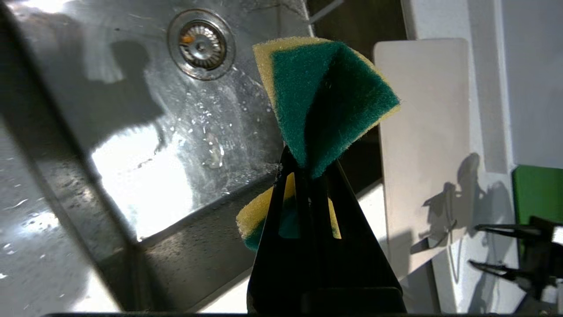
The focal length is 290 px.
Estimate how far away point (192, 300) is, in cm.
31.7
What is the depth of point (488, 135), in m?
0.57
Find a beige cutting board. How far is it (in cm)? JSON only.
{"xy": [423, 66], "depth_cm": 45.1}
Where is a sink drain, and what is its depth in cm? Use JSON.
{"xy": [200, 36], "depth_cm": 48.8}
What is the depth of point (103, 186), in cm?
42.7
